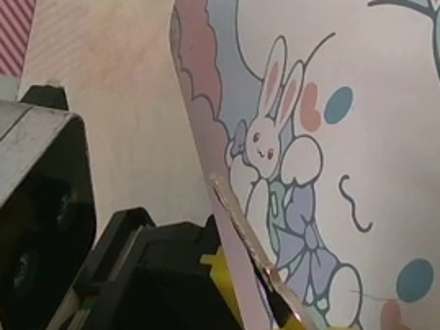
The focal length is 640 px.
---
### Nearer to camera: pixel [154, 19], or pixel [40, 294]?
pixel [40, 294]

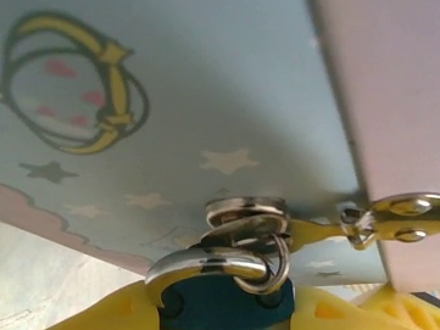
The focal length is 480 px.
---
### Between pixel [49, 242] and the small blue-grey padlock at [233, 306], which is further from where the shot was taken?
pixel [49, 242]

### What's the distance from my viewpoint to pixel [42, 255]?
15.6 cm

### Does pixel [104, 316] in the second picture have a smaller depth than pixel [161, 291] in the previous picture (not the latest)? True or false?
true

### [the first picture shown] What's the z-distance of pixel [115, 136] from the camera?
41.2 cm

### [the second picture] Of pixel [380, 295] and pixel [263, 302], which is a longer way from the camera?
pixel [380, 295]

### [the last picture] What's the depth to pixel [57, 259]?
16.3 cm

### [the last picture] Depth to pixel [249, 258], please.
7.5 cm

